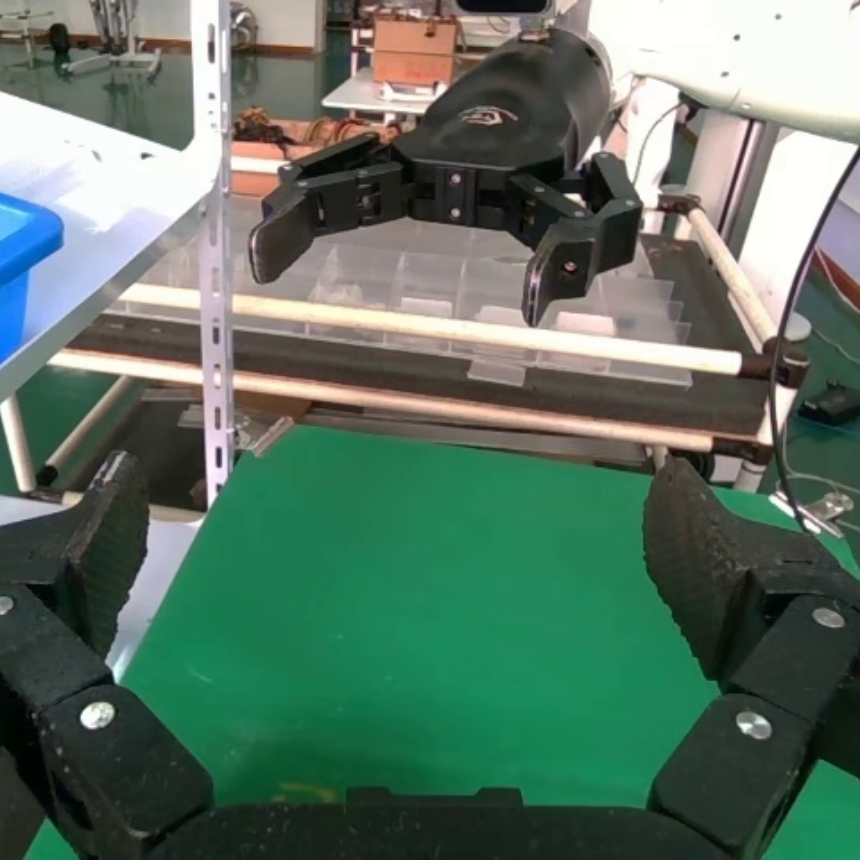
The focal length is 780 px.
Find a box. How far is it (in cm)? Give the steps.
Pixel: (411, 43)
Endpoints: (375, 50), (454, 53)
Apparent size = sqrt((454 - 375)^2 + (53 - 50)^2) = 79 px
True size ≈ 35.0 cm
Depth = focal length * true size / apparent size = 780 * 35.0 / 79 = 345.6 cm
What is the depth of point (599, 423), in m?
0.976
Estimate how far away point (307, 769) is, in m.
0.514
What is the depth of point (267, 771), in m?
0.512
